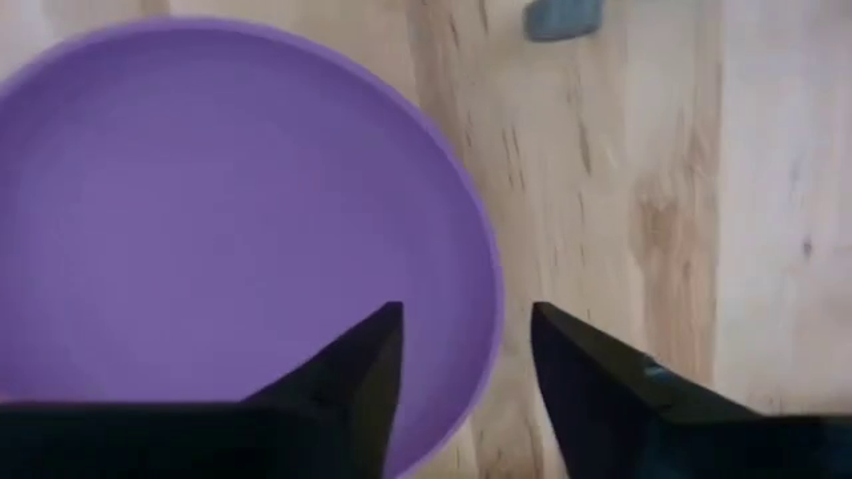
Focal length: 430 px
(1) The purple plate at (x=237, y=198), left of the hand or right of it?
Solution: left
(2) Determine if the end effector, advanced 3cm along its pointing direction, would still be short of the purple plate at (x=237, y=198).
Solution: yes
